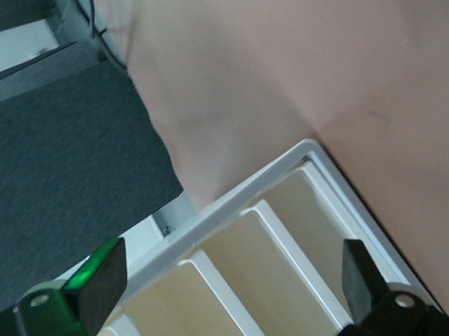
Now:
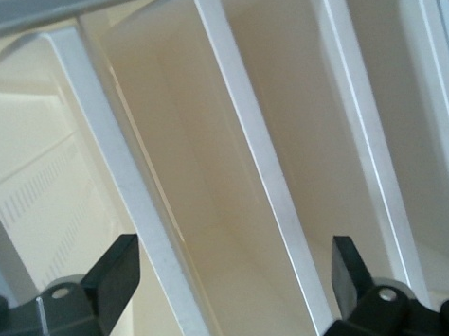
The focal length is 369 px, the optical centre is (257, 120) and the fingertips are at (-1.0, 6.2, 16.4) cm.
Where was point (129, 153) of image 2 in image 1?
out of view
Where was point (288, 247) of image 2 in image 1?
out of view
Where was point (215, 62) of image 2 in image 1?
[217, 300]
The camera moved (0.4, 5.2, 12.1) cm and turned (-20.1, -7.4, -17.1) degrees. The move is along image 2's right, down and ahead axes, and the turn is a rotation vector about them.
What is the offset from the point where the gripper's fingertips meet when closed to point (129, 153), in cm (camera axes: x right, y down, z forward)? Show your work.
Same point in image 1: out of view, so can't triangulate
Depth by eye: about 16.6 cm
Right of the camera = (x - centre x) * depth / focal length = (129 - 257) * 16.6 / 369 = -5.8 cm
Down from the camera = (y - centre y) * depth / focal length = (153 - 120) * 16.6 / 369 = 1.5 cm
From the fingertips = (right, down, depth) - fingertips = (-5.8, 1.5, 16.6) - (-1.0, 6.2, 16.4) = (-4.8, -4.7, 0.2) cm
Between the fingers? no
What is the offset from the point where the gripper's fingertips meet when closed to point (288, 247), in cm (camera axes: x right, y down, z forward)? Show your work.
Same point in image 1: out of view, so can't triangulate
Depth by eye: about 19.9 cm
Right of the camera = (x - centre x) * depth / focal length = (288 - 257) * 19.9 / 369 = 1.7 cm
Down from the camera = (y - centre y) * depth / focal length = (247 - 120) * 19.9 / 369 = 6.8 cm
From the fingertips = (right, down, depth) - fingertips = (1.7, 6.8, 19.9) - (-1.0, 6.2, 16.4) = (2.7, 0.6, 3.5) cm
Between the fingers? no
